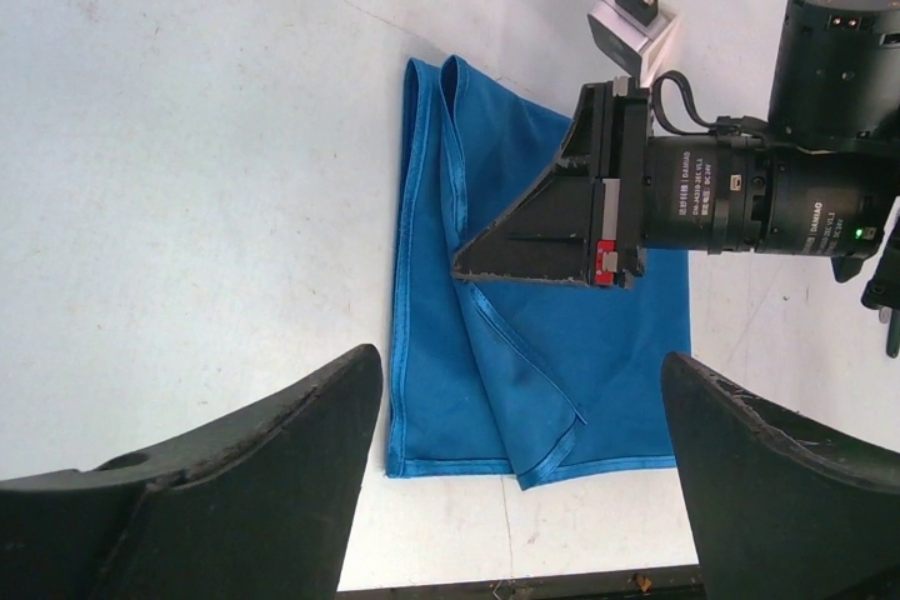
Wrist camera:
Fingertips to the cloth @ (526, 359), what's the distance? ~184 millimeters
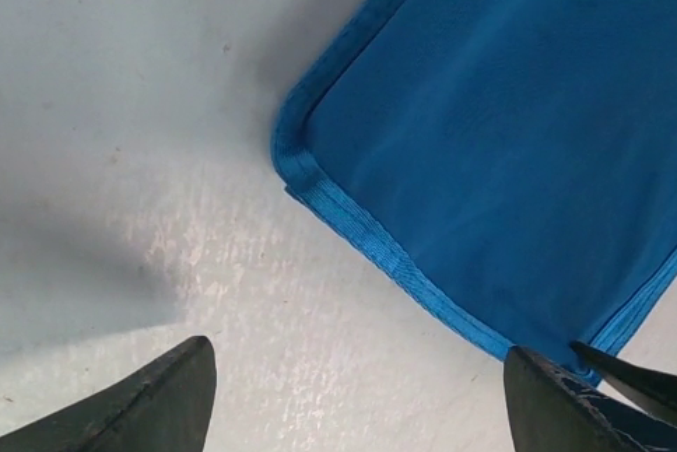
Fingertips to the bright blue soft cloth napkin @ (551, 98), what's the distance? ~112 millimeters
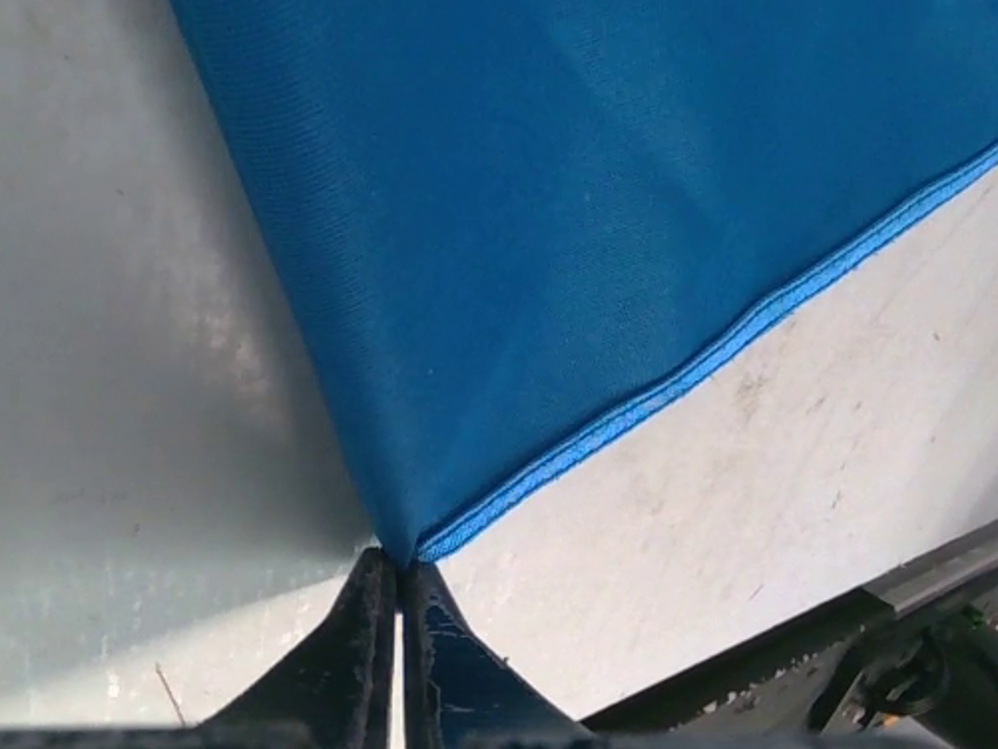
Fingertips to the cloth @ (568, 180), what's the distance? ~71 millimeters
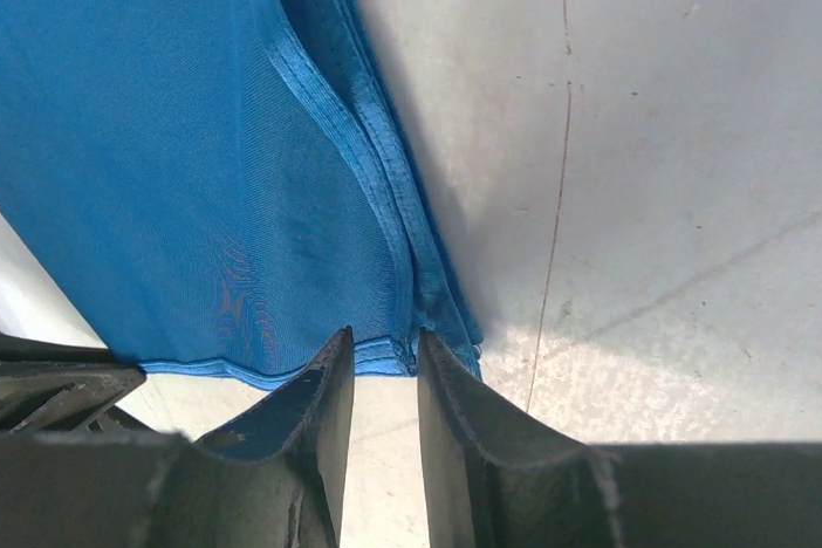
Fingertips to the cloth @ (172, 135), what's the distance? ~107 millimeters
